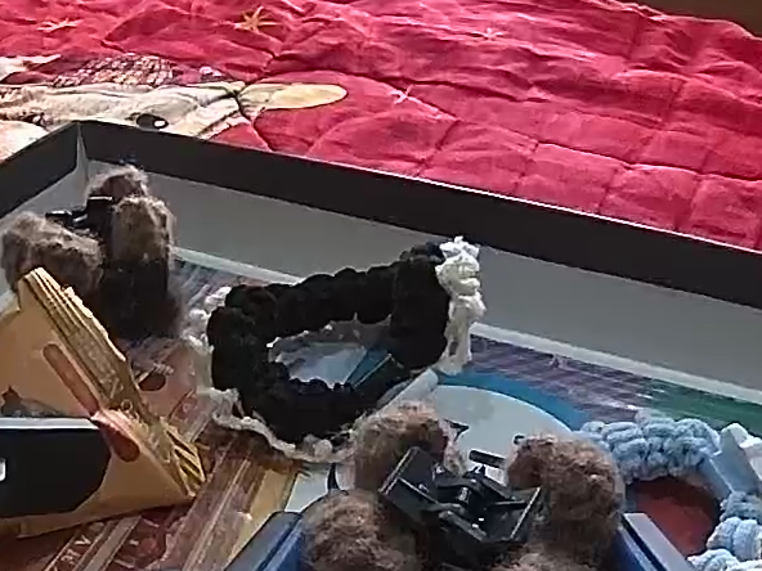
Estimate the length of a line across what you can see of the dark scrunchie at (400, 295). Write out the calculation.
Actual size: about 5.6 cm
Edge pixels: (211, 376), (447, 326)
Size in pixels = sqrt((447 - 211)^2 + (376 - 326)^2) = 241 px
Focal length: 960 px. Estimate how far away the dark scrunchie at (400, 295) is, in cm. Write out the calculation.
Depth = focal length * actual size / size in pixels = 960 * 5.6 / 241 = 22.3 cm
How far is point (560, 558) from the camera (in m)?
0.127
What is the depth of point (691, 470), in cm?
20.2
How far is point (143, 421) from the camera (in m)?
0.202
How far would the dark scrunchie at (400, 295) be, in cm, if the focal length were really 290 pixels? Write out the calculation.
Depth = focal length * actual size / size in pixels = 290 * 5.6 / 241 = 6.7 cm
